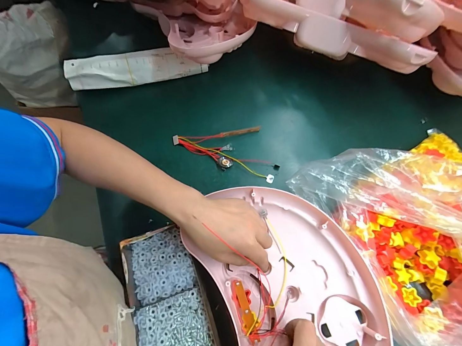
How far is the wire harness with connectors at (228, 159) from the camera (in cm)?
44.3
